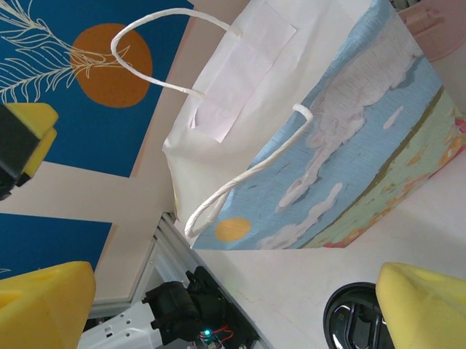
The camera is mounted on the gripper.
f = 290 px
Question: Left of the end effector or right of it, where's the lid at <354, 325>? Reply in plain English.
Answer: Right, that's it.

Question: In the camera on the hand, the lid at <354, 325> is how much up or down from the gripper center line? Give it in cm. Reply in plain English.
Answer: Target offset 17.0 cm down.

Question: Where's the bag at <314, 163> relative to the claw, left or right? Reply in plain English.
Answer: It's right for the bag.

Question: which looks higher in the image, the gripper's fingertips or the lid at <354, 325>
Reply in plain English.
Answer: In the image, the gripper's fingertips appear higher than the lid at <354, 325>.

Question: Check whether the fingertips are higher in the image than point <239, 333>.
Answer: Yes.

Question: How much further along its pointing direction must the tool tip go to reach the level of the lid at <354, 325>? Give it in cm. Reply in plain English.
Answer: The lid at <354, 325> is 10.3 cm ahead.

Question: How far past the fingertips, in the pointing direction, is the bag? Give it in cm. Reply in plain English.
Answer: Close to 12.2 cm.

